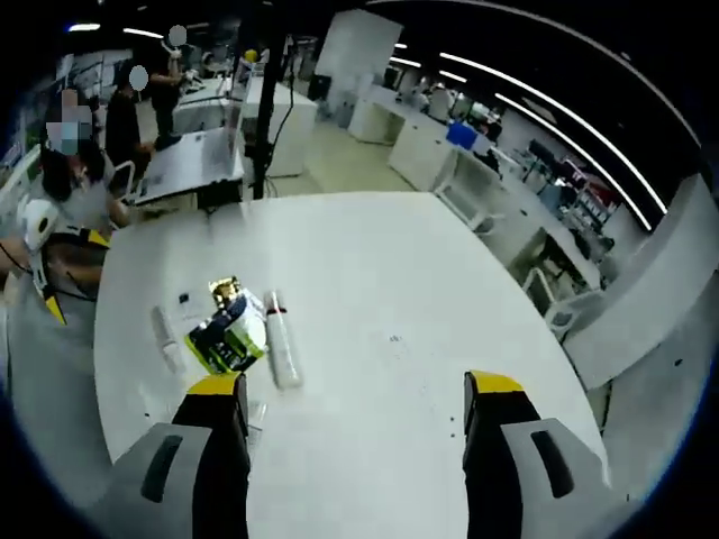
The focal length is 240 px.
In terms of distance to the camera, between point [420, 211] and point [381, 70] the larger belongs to point [381, 70].
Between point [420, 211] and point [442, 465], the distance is 77.5 cm.
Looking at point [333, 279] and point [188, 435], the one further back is point [333, 279].
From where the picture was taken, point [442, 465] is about 29.5 cm away.
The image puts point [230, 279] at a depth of 42.9 cm.
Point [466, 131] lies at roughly 202.0 cm from the camera.
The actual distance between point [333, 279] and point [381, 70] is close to 441.8 cm.
